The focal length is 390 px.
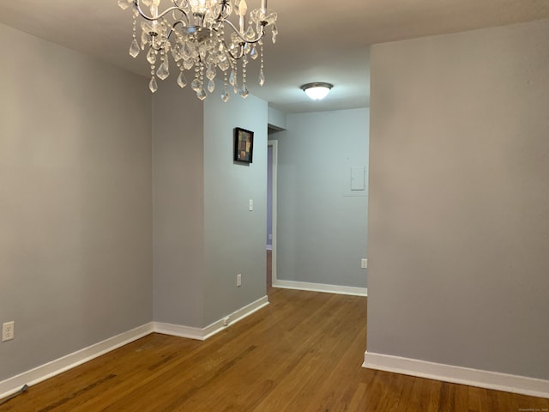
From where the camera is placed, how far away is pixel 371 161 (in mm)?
2867

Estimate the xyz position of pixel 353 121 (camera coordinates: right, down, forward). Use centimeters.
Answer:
(99, -105, 490)

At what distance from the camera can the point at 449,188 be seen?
2660 mm

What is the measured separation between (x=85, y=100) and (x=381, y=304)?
2.68 metres

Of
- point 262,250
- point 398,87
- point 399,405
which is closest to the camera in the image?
point 399,405

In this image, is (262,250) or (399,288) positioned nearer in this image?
(399,288)

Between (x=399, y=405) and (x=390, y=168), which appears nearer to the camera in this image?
(x=399, y=405)

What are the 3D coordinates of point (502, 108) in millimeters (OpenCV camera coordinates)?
(1464, -626, 2527)

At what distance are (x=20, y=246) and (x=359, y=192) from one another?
3.62 metres

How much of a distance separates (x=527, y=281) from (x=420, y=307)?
67 cm

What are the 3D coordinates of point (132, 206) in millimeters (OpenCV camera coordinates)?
(-1228, 4, 3400)

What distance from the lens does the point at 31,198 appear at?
8.56 ft

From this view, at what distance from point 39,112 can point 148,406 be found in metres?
2.04

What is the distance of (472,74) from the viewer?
8.50 feet

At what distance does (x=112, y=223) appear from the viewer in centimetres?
322

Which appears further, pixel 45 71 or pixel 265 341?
pixel 265 341

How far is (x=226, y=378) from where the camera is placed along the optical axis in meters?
2.72

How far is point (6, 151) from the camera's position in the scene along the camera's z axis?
8.11 feet

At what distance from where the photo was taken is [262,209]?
4.43 metres

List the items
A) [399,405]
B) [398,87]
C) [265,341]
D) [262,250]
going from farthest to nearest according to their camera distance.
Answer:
[262,250]
[265,341]
[398,87]
[399,405]

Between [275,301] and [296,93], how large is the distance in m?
2.38

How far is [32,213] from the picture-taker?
2.62 meters

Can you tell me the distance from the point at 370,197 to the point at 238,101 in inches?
69.7
